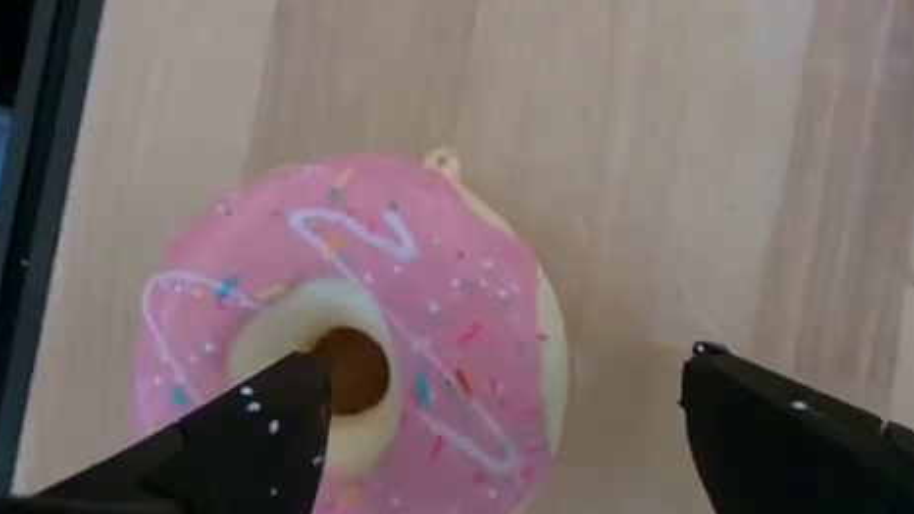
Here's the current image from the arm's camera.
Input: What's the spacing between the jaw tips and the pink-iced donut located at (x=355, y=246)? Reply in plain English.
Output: The pink-iced donut located at (x=355, y=246) sits 3.3 cm from the gripper's fingertips.
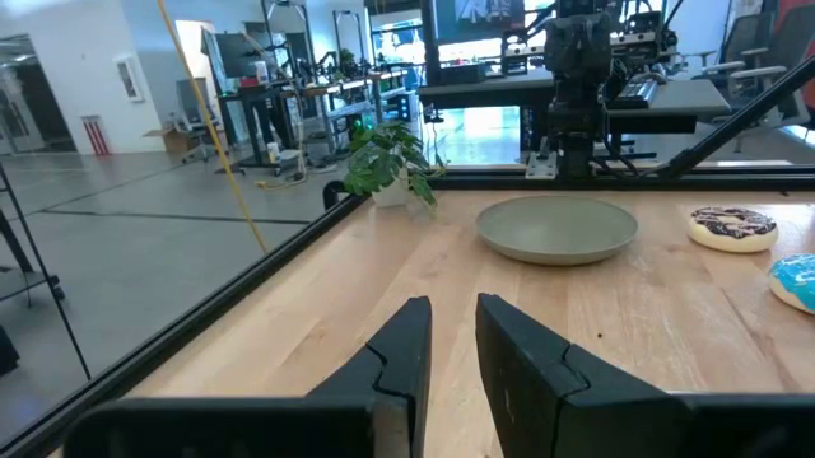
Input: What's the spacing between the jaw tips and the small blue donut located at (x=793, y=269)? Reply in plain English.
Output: The small blue donut located at (x=793, y=269) sits 41.6 cm from the gripper's fingertips.
